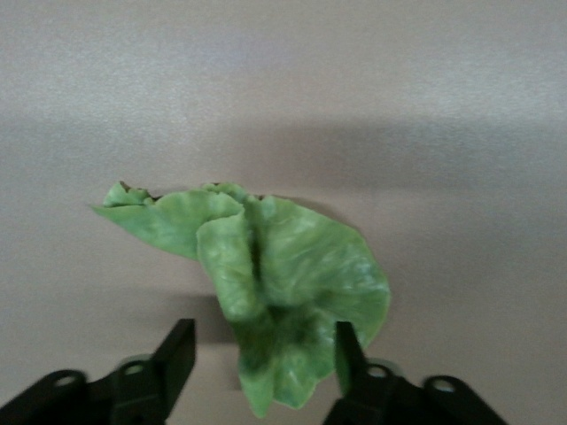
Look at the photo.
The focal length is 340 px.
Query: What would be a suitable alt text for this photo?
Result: A green lettuce leaf on a plain greyish-beige surface, with two black gripper fingers at the bottom of the view.
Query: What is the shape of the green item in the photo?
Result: It has an irregular, folded shape with a broad rounded side and wavy edges.
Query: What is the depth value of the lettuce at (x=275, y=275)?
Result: 0.159 m.
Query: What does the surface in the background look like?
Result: It is a plain, smooth greyish-beige surface with soft shadows and a slight sheen.
